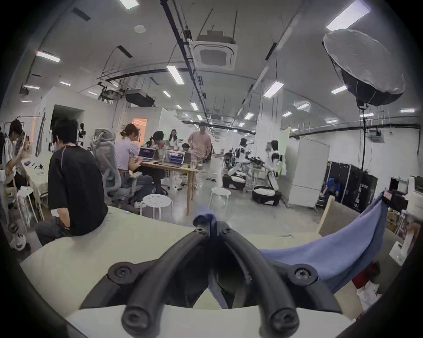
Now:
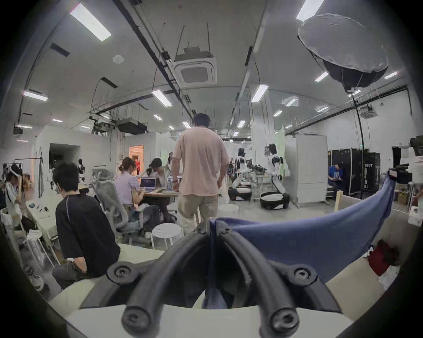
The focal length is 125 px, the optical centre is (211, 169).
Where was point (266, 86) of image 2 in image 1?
[281, 84]
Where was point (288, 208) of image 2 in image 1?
[278, 205]
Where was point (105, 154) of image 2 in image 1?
[108, 122]
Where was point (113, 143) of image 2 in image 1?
[117, 112]
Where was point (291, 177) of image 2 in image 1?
[286, 177]
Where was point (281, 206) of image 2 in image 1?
[272, 202]
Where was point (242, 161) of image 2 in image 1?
[242, 151]
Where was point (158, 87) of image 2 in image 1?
[174, 63]
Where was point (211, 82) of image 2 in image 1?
[228, 68]
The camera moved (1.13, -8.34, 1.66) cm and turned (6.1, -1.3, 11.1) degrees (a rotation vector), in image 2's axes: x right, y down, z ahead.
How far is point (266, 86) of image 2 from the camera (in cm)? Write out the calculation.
Match in image 1: (281, 84)
Lens distortion: too large to triangulate
Depth by eye ≈ 300.4 cm
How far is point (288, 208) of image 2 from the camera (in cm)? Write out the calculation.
Match in image 1: (278, 205)
Lens distortion: too large to triangulate
Depth by eye ≈ 260.5 cm
